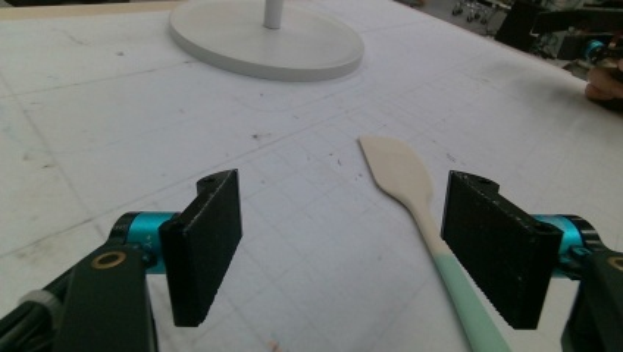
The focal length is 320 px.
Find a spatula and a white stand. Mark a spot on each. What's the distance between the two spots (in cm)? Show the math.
Spatula: at (397, 166), depth ≈ 22.5 cm
White stand: at (301, 47), depth ≈ 32.5 cm
Difference in the image plane ≈ 14.3 cm
Depth difference = 32.5 - 22.5 = 10.0 cm
Distance = sqrt(difference in the image plane^2 + depth difference^2) = sqrt(14.3^2 + 10.0^2) = 17.4 cm
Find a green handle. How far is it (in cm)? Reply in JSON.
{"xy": [462, 297], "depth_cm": 15.5}
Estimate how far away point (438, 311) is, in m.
0.148
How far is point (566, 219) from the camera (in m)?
0.082
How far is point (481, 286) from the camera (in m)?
0.090
